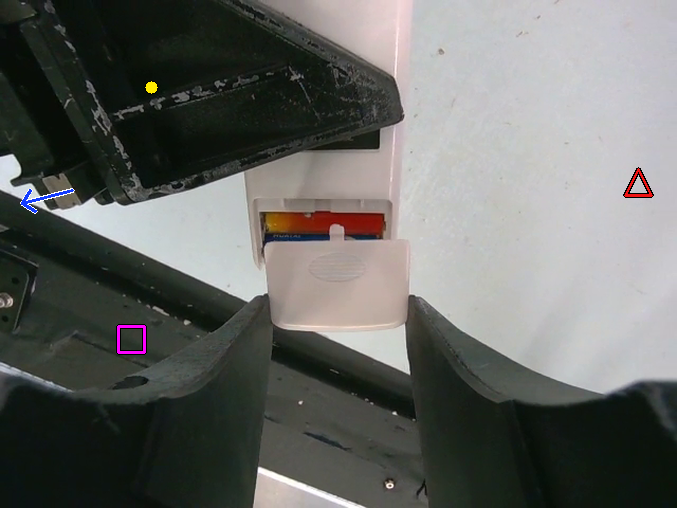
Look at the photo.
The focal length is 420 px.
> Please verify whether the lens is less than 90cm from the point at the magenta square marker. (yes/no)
yes
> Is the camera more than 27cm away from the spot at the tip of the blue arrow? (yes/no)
yes
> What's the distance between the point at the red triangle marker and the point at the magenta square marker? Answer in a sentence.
It's about 45.1cm.
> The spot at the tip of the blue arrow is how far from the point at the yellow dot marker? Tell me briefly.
Around 31.0cm, point to point.
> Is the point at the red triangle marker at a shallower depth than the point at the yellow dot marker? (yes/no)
no
